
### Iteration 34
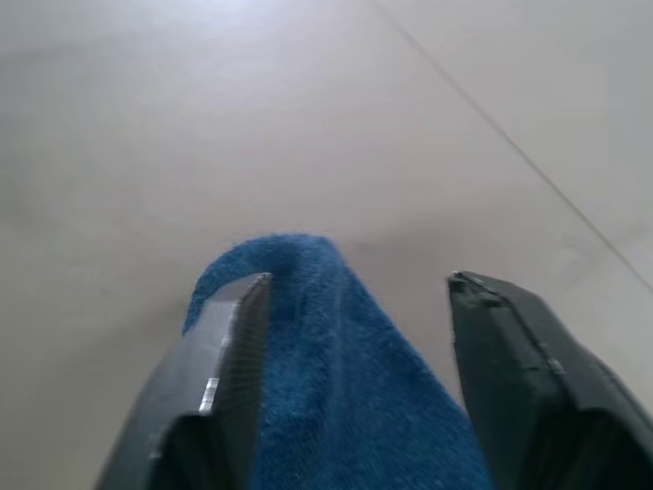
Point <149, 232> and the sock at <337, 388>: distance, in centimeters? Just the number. 10.9
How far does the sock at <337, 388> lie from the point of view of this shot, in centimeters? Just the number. 11.3
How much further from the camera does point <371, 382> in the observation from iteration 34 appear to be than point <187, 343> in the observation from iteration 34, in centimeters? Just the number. 4.9

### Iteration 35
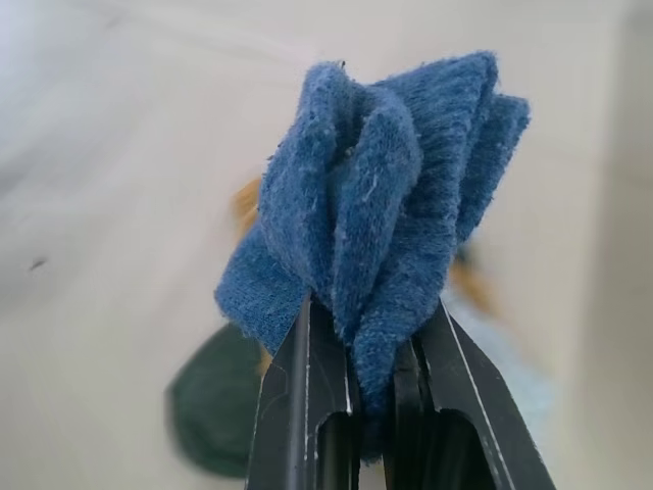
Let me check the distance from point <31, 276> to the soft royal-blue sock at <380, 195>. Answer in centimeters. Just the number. 27.4
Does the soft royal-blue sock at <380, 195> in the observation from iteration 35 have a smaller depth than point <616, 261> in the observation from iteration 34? yes
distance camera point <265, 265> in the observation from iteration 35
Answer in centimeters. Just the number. 11.0
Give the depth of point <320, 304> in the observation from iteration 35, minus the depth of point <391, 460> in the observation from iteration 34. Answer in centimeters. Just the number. -3.6
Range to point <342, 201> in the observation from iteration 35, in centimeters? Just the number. 6.7
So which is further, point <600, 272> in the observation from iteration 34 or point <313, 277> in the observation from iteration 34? point <600, 272> in the observation from iteration 34
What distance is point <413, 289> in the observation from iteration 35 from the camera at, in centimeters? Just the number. 6.7
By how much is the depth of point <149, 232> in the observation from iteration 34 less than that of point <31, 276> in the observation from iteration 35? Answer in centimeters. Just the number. 8.2
